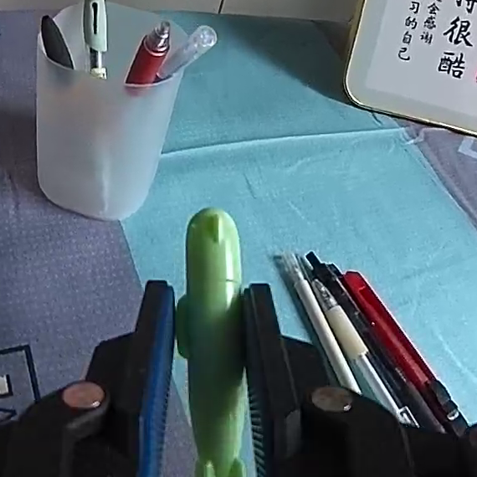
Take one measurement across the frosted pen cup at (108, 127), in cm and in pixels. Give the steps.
Real span: about 11.5 cm
Edge pixels: (108, 5), (108, 219)
Span in pixels = 219 - 5 = 214 px
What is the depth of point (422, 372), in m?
0.25
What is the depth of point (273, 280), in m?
0.28
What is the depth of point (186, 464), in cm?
19.4
